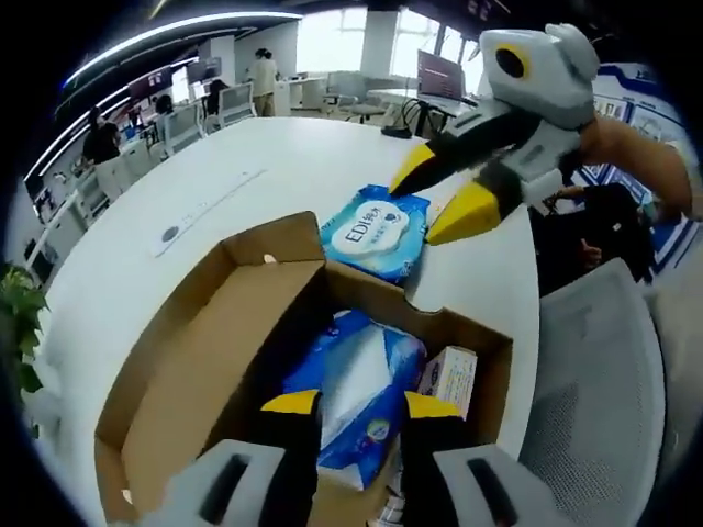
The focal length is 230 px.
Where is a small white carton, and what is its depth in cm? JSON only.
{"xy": [448, 379], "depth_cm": 14.7}
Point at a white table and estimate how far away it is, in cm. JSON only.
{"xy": [220, 187], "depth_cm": 38.7}
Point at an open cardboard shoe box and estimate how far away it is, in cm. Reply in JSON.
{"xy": [198, 362], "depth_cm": 14.2}
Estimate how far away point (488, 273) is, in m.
0.295
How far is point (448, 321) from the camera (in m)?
0.153
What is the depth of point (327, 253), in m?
0.243
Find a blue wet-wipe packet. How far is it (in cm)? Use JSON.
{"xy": [376, 228], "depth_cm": 26.2}
